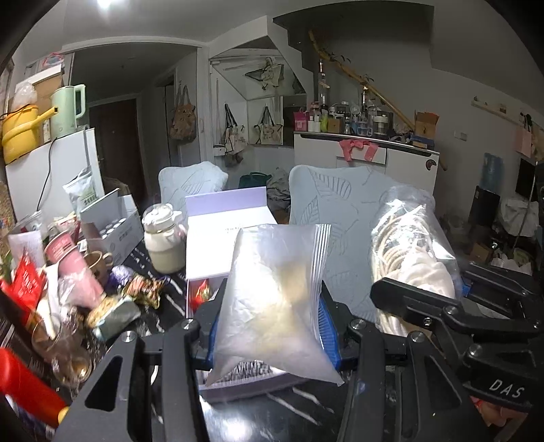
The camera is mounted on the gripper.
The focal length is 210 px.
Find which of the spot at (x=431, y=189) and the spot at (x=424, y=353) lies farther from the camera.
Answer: spot at (x=431, y=189)
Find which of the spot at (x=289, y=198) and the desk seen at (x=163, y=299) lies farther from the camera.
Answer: spot at (x=289, y=198)
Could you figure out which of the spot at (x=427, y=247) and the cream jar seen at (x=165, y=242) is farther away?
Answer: cream jar seen at (x=165, y=242)
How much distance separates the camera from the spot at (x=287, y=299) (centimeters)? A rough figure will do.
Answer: 9
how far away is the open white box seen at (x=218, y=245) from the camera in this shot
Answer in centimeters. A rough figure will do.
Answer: 45
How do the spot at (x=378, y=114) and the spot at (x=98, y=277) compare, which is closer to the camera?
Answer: spot at (x=98, y=277)
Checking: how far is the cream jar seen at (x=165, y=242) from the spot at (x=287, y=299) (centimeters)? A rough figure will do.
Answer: 42
